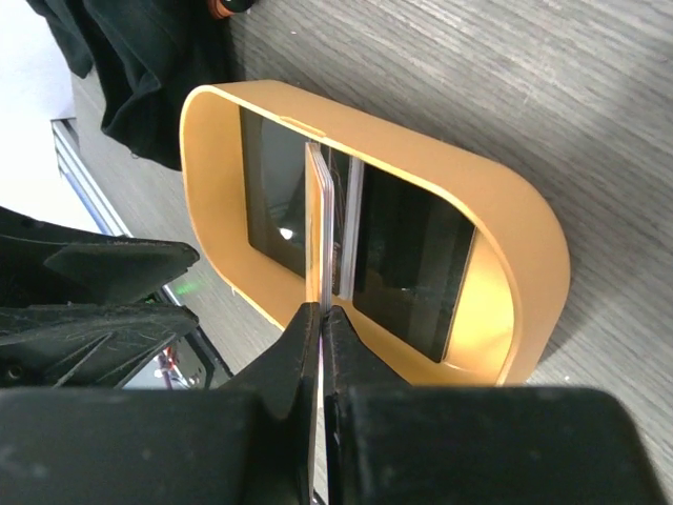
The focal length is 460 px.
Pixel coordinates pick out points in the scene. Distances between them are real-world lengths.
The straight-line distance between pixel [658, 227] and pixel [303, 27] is 0.16 metres.
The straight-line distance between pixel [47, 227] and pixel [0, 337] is 0.06 metres.
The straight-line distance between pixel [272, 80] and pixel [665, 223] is 0.16 metres.
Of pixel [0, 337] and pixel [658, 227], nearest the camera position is pixel [658, 227].
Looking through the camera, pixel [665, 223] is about 0.12 metres away.
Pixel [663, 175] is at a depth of 0.12 metres.
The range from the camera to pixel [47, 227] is 0.22 metres.
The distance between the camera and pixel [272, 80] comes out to 0.21 metres.
